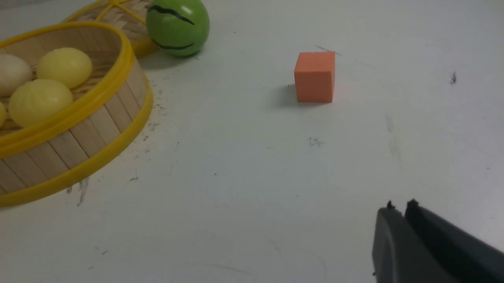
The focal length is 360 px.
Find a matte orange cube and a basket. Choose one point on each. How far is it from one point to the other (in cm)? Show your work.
Matte orange cube: pixel (315, 65), depth ≈ 32.7 cm
Basket: pixel (55, 151), depth ≈ 29.7 cm
Offset in the image plane ≈ 23.4 cm
Depth offset = 32.7 - 29.7 = 3.0 cm
Total distance = sqrt(offset in the image plane^2 + depth offset^2) = sqrt(23.4^2 + 3.0^2) = 23.6 cm
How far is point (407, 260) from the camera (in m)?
0.08
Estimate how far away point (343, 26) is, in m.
0.44
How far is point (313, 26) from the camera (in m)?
0.46
